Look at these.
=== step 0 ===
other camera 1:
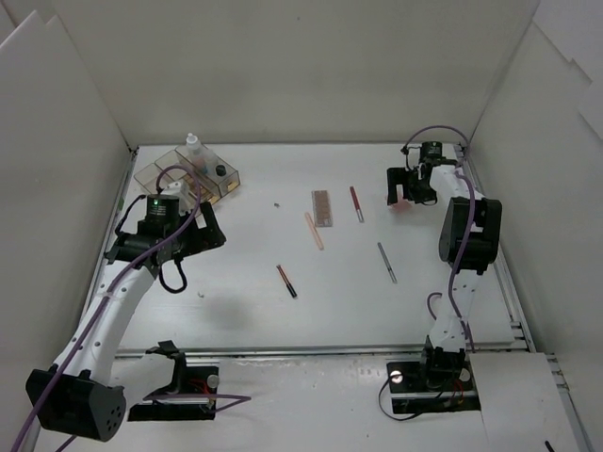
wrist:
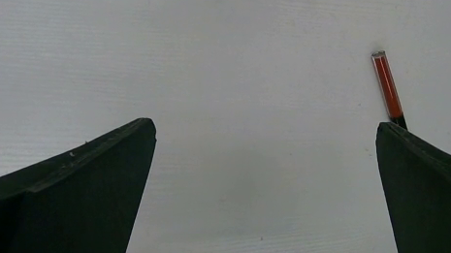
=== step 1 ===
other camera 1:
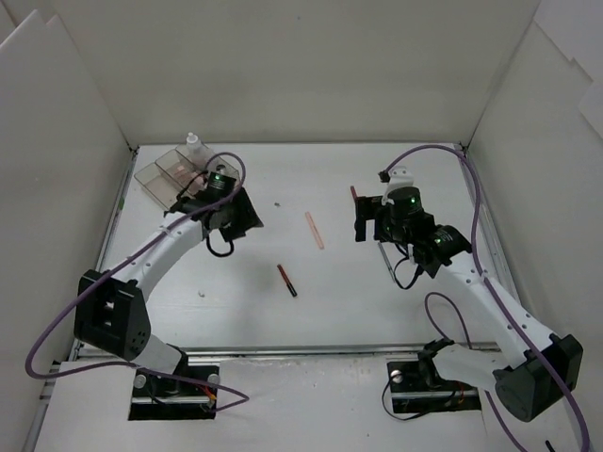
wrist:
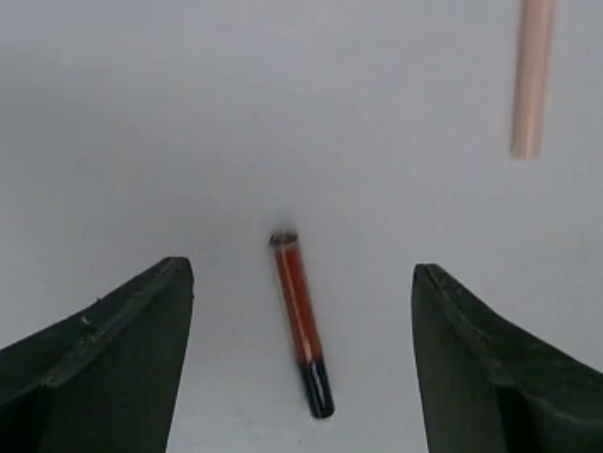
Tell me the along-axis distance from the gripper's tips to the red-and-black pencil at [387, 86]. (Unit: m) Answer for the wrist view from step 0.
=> 0.145 m
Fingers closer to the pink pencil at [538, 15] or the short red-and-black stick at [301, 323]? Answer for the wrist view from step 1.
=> The short red-and-black stick
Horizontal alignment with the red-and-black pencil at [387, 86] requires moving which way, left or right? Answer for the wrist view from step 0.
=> Right
